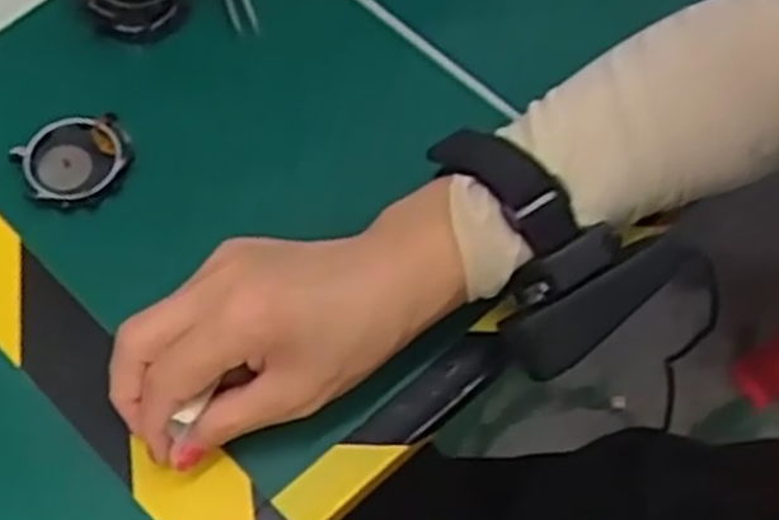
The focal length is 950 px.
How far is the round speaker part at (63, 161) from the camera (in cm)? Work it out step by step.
Endpoints: (28, 189), (127, 133)
True size ≈ 5.3 cm
Apparent size = √((127 - 28)² + (189 - 133)²) = 114 px
Depth = focal length × true size / apparent size = 950 × 5.3 / 114 = 44.2 cm
